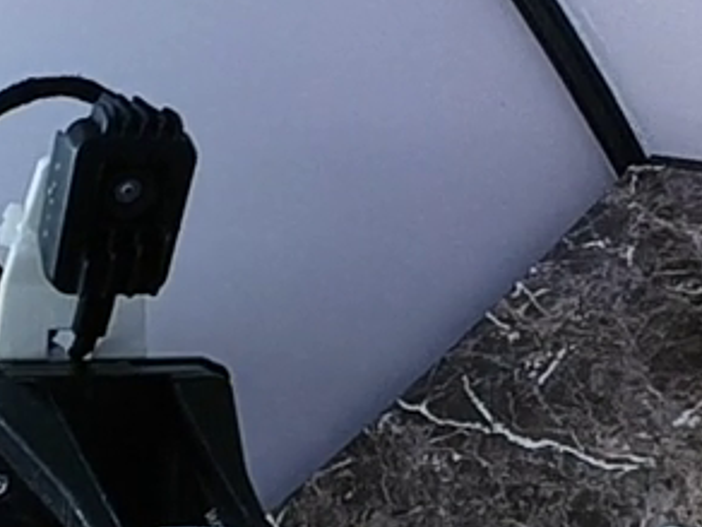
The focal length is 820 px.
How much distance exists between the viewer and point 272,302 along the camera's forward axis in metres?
0.748

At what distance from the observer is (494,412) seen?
0.665m

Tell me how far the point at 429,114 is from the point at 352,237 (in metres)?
0.141

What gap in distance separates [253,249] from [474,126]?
0.833 feet

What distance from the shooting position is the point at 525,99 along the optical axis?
826mm

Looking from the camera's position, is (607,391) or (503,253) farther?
(503,253)

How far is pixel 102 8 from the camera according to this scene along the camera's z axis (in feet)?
2.135

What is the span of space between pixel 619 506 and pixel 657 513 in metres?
0.031

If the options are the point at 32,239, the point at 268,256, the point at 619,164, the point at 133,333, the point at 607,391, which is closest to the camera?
the point at 32,239

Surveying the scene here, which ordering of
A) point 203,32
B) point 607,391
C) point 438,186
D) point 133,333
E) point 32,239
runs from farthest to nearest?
point 438,186 → point 203,32 → point 607,391 → point 133,333 → point 32,239

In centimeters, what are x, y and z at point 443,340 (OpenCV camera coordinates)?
(9.4, 7.6, 82.7)

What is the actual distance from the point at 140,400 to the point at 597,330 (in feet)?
1.687

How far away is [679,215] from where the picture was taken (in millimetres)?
711

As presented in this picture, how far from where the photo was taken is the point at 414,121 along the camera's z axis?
30.69 inches

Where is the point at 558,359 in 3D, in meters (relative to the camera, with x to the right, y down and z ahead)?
(0.173, 0.077, 0.664)

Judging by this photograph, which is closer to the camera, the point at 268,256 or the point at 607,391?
the point at 607,391

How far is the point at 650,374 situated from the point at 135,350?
0.446 metres

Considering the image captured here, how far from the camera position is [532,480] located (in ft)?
1.888

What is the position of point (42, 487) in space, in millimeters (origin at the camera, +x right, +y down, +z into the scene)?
(-73, 54, 182)

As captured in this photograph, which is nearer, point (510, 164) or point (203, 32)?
point (203, 32)

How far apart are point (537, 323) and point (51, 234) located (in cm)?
56.9

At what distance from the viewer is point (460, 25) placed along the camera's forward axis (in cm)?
78.6

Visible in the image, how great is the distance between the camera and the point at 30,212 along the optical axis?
0.217 m
